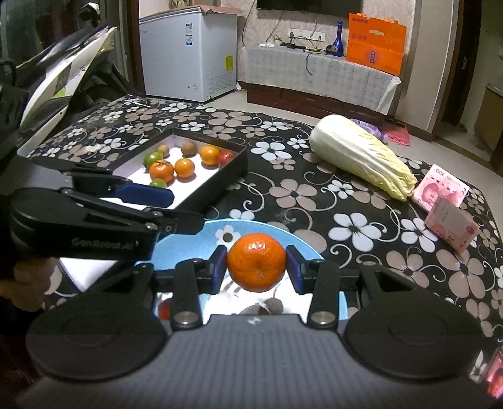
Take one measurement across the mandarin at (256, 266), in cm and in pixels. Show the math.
Real size ~ 3.6 cm
Edges: (256, 233), (256, 292)
Size in the image = 292 - 233 = 59 px
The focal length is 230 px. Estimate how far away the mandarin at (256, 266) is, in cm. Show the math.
Depth = focal length * real size / size in the image = 230 * 3.6 / 59 = 14.0 cm
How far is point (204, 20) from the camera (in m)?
1.44
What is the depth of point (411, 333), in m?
0.04
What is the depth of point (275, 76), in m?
1.69
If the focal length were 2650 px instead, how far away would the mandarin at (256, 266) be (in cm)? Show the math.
Depth = focal length * real size / size in the image = 2650 * 3.6 / 59 = 161.7 cm
